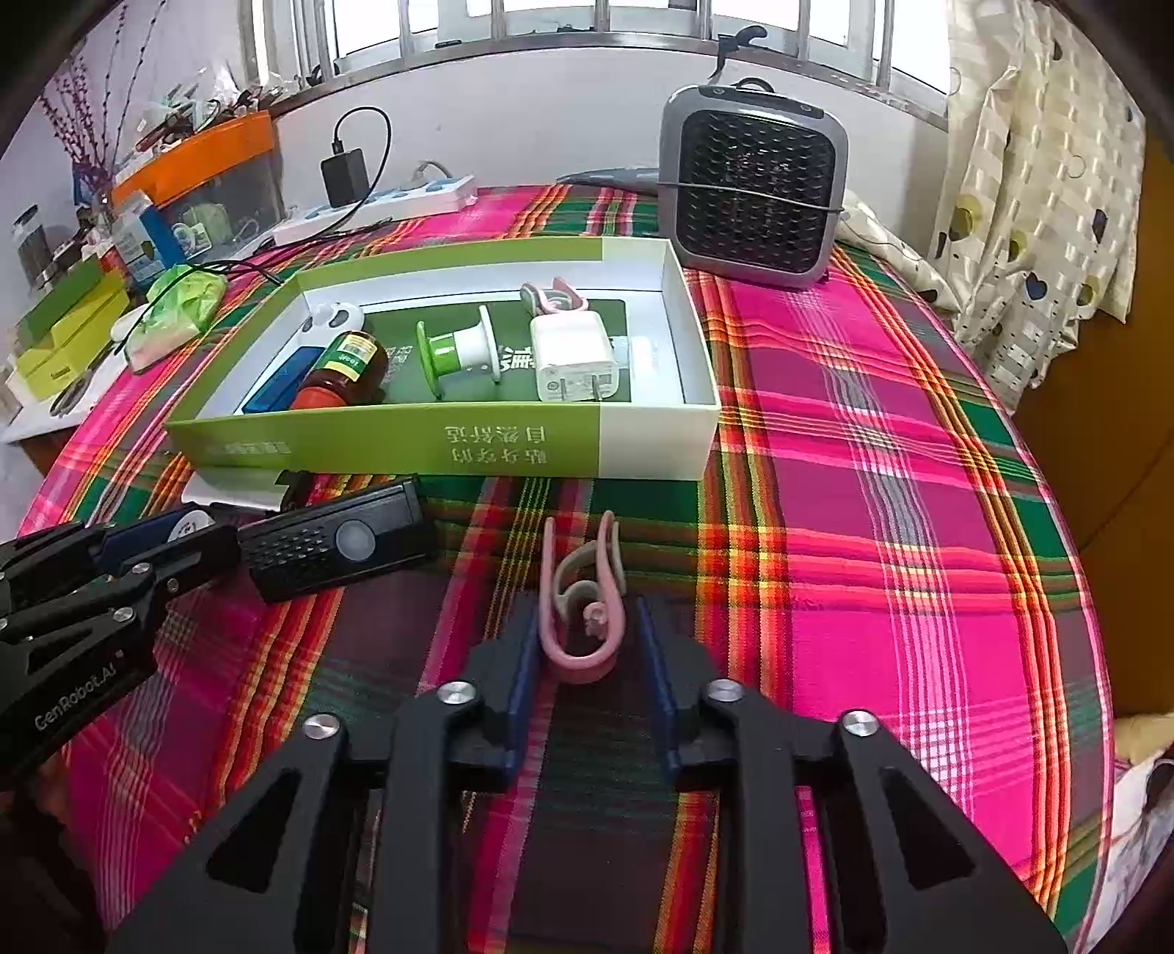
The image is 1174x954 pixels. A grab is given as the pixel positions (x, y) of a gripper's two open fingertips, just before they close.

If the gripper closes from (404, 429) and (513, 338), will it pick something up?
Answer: Yes

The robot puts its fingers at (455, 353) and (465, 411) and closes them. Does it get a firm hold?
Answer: Yes

